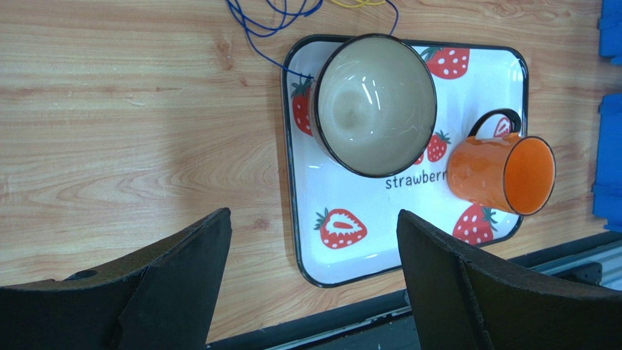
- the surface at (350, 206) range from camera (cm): 36.1
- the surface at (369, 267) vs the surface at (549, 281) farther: surface at (369, 267)
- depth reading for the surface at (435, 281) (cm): 10.1
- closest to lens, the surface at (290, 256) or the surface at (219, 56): surface at (219, 56)
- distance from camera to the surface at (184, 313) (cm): 9.5
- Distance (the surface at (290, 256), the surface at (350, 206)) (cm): 8.7
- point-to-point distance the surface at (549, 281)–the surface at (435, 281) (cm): 3.4
